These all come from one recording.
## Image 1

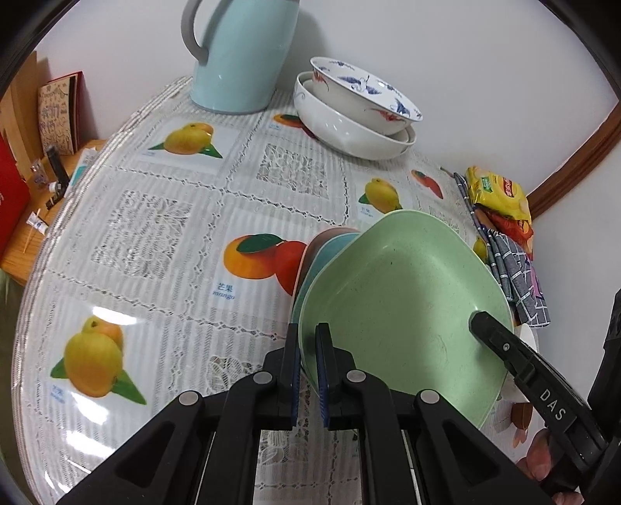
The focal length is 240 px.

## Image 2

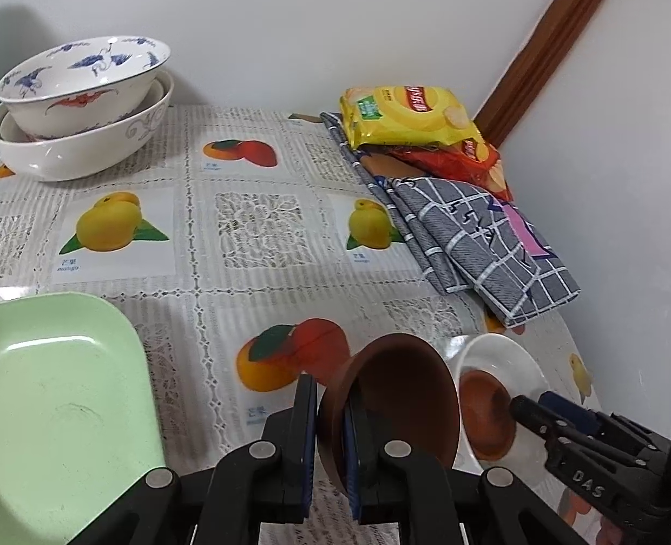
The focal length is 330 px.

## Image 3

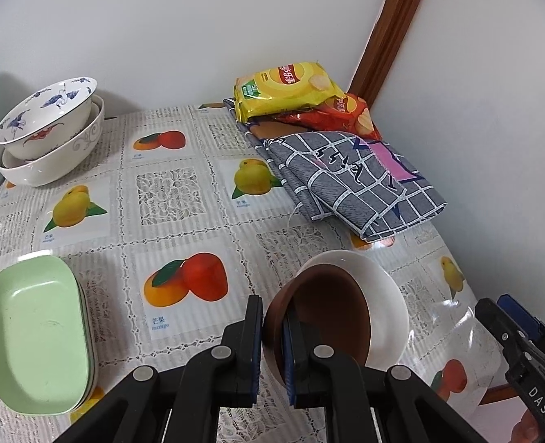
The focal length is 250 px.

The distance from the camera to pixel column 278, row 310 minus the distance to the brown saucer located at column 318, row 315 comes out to -0.03 m.
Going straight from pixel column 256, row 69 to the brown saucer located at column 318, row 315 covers 0.49 m.
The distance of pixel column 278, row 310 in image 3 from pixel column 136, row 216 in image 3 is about 0.23 m.
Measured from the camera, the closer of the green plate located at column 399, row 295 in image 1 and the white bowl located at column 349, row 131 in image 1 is the green plate.
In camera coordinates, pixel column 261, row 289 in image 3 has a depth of 0.24 m.
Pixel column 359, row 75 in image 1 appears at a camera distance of 0.30 m.
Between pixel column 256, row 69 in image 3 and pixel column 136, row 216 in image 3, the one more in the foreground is pixel column 136, row 216 in image 3.
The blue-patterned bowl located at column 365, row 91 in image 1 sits 0.32 m from the camera.
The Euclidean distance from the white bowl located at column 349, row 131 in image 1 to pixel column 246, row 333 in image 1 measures 0.24 m.
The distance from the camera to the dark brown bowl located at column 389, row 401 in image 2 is 0.13 m.
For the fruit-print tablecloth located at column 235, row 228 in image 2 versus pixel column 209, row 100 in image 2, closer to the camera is the fruit-print tablecloth located at column 235, row 228 in image 2.
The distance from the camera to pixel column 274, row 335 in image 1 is 0.17 m.
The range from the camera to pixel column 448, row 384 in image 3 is 0.21 m.
